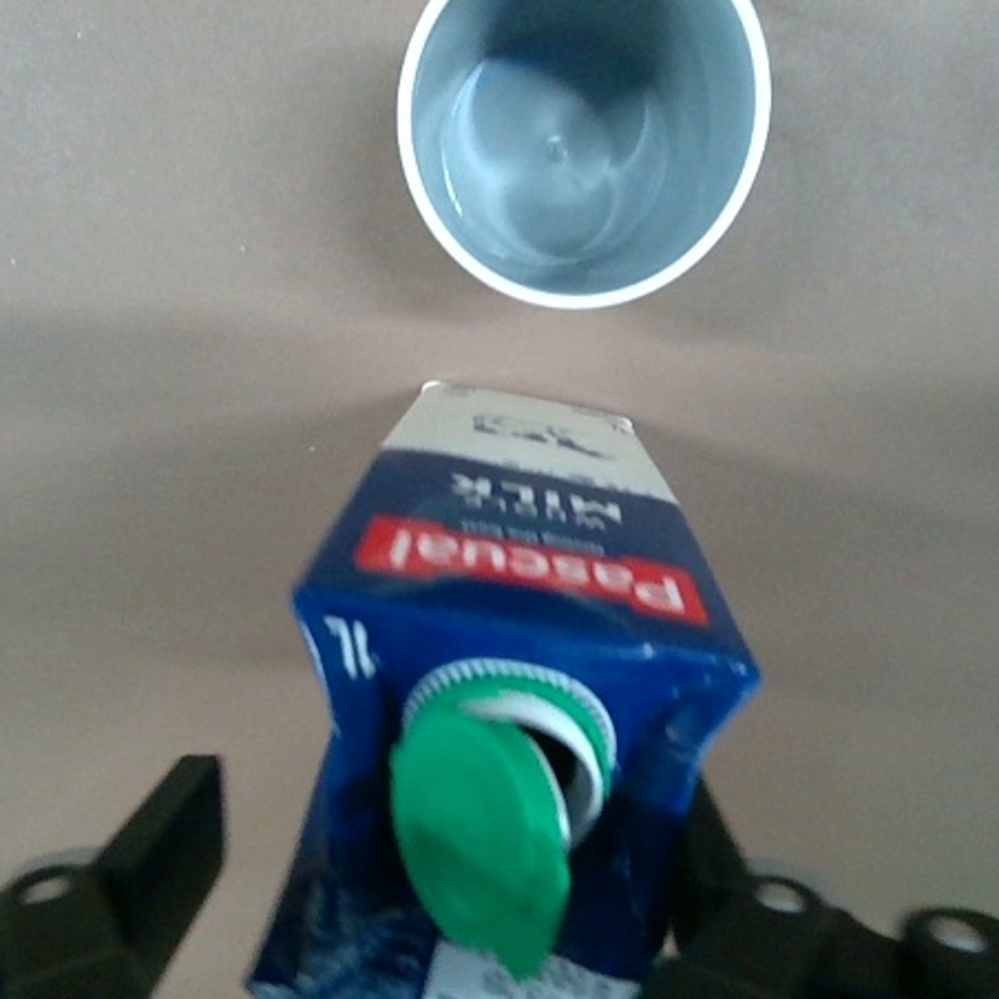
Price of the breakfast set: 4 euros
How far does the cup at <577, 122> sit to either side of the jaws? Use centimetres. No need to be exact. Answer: Right 4 cm.
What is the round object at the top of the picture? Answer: It is a cup seen from above.
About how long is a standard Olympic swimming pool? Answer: 50 metres
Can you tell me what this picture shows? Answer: A gripper's dark fingers are on either side of an opened blue Pascual milk carton, with a white cup beyond it on a brownish surface.
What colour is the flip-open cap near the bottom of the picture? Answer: The cap is green.
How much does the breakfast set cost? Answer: The breakfast set costs 4 euros.
